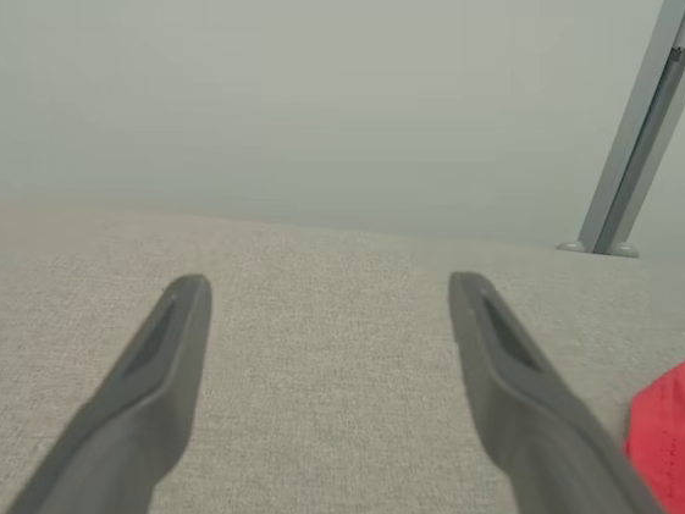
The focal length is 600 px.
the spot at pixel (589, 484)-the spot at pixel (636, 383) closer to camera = The spot at pixel (589, 484)
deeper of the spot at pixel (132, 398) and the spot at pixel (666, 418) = The spot at pixel (666, 418)
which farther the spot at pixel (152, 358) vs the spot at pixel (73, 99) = The spot at pixel (73, 99)
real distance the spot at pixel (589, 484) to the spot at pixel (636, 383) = 27.5 cm
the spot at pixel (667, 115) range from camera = 70.2 cm
